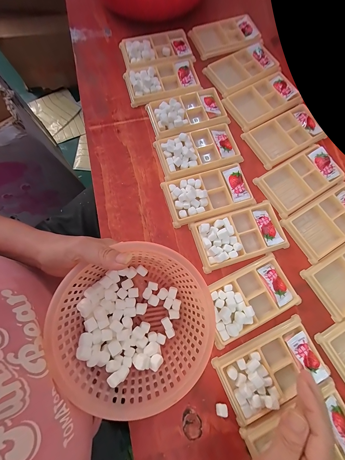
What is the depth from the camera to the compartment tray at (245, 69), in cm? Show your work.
Opposite edges: (212, 83), (271, 54)
Actual span across the view ≈ 12.5 cm
Apparent span = √((271 - 212)² + (83 - 54)²) = 66 px
Focal length ≈ 200 px
Depth = focal length · actual span / apparent span = 200 · 12.5 / 66 = 37.9 cm
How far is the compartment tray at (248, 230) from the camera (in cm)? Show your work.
Opposite edges: (197, 251), (280, 223)
Actual span across the view ≈ 13.0 cm
Apparent span = √((280 - 197)² + (251 - 223)²) = 88 px
Depth = focal length · actual span / apparent span = 200 · 13.0 / 88 = 29.5 cm
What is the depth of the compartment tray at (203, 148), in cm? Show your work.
Opposite edges: (159, 161), (235, 141)
Actual span across the view ≈ 13.2 cm
Apparent span = √((235 - 159)² + (161 - 141)²) = 79 px
Depth = focal length · actual span / apparent span = 200 · 13.2 / 79 = 33.4 cm
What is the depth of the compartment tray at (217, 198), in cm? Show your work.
Opposite edges: (167, 205), (246, 180)
Actual span across the view ≈ 13.1 cm
Apparent span = √((246 - 167)² + (205 - 180)²) = 83 px
Depth = focal length · actual span / apparent span = 200 · 13.1 / 83 = 31.6 cm
